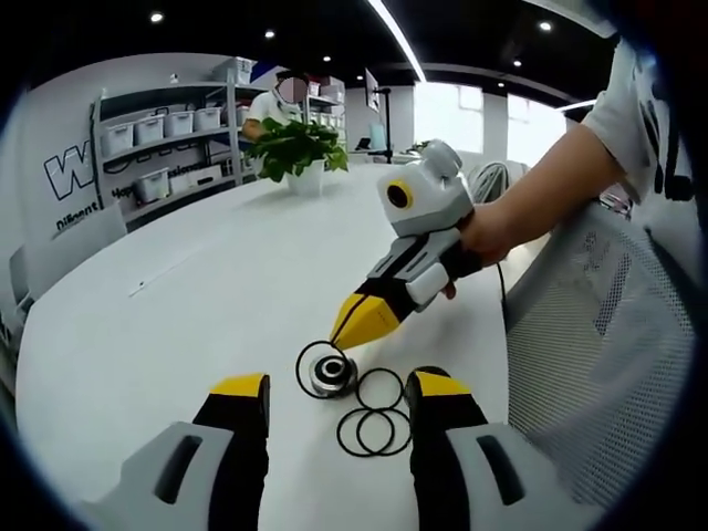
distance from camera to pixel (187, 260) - 16 in
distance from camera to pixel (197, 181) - 77 in
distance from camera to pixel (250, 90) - 77 in
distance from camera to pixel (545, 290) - 9 in
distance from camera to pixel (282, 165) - 29 in
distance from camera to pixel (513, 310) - 11 in
